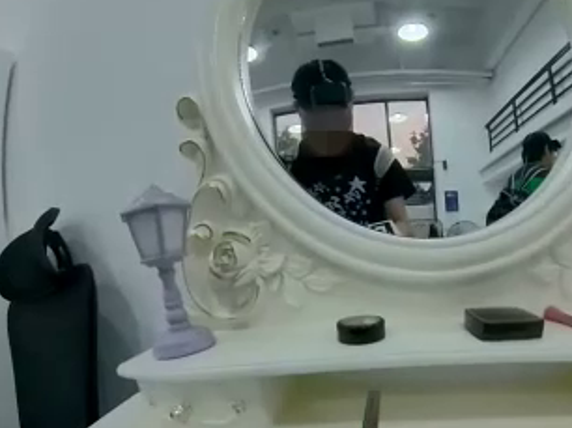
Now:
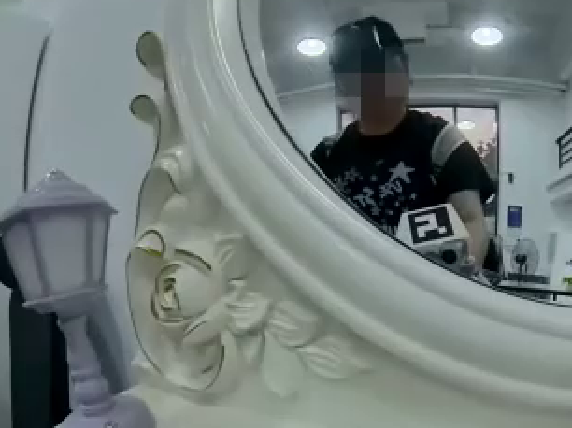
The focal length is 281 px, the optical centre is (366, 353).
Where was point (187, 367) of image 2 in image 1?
[228, 307]
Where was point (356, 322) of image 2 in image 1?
[333, 255]
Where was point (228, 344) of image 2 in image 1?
[260, 284]
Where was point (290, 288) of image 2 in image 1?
[296, 246]
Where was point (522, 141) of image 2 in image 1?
[453, 129]
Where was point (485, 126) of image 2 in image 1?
[416, 117]
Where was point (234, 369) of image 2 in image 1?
[264, 298]
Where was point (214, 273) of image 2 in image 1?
[251, 243]
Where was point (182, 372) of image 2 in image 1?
[225, 310]
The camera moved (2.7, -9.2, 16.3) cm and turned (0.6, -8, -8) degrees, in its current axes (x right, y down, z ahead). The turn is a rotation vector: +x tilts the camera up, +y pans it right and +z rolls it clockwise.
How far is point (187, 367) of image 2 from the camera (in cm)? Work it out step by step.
Match in image 1: (228, 307)
Lens distortion: too large to triangulate
Estimated depth ~ 21.2 cm
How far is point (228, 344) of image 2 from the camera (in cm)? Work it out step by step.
Match in image 1: (260, 284)
Lens distortion: too large to triangulate
Estimated depth ~ 19.0 cm
